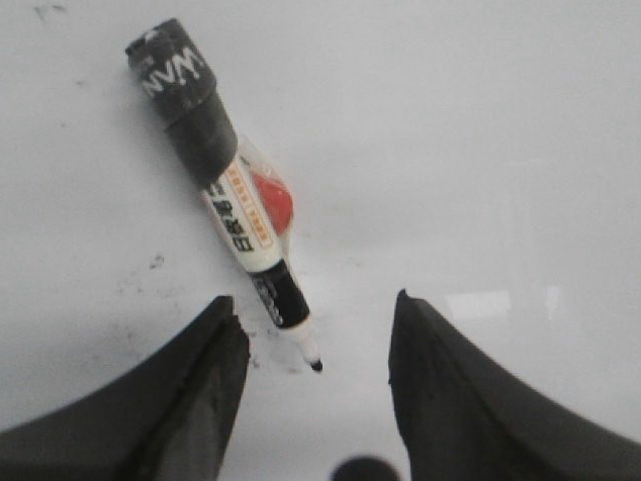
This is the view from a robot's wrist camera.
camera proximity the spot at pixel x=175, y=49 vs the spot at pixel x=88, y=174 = the spot at pixel x=175, y=49
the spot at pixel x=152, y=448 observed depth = 66 millimeters
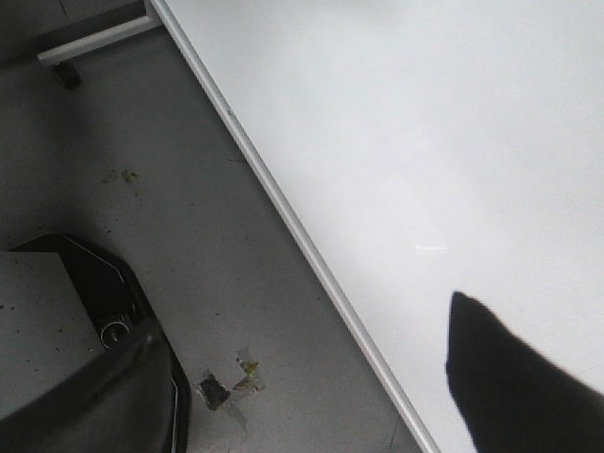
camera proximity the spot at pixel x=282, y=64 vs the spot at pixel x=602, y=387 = the spot at pixel x=602, y=387
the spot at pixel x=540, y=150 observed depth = 318 millimeters
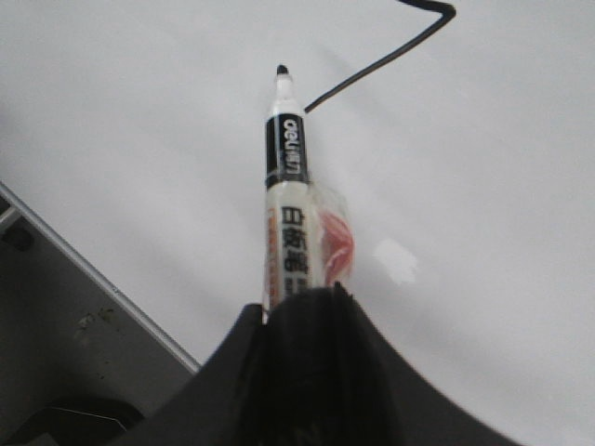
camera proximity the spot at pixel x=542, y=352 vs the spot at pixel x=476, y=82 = the spot at pixel x=542, y=352
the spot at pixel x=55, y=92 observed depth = 337 millimeters
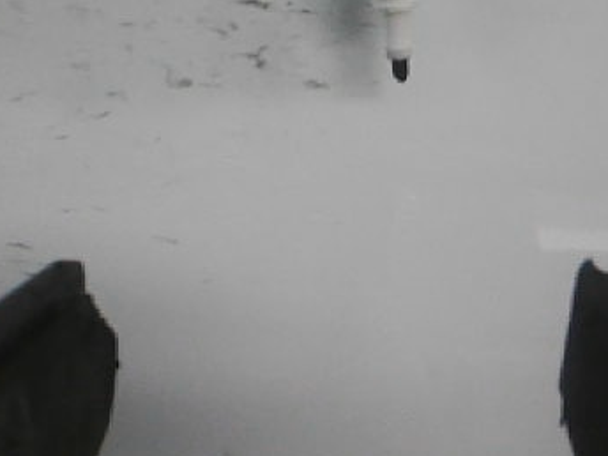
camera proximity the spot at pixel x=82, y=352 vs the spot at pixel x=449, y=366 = the spot at pixel x=82, y=352
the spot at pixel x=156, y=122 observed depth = 262 millimeters
